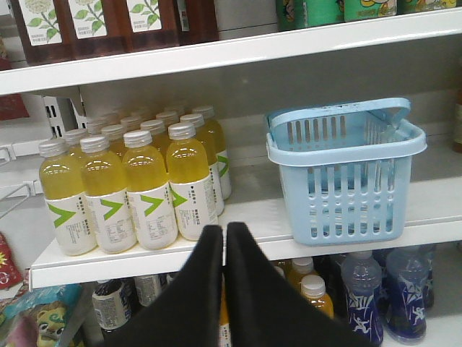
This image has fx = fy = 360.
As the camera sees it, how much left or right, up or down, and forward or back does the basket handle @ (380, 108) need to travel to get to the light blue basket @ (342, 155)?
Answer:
left 46 mm; down 58 mm; back 1 mm
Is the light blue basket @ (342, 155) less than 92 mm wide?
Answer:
no
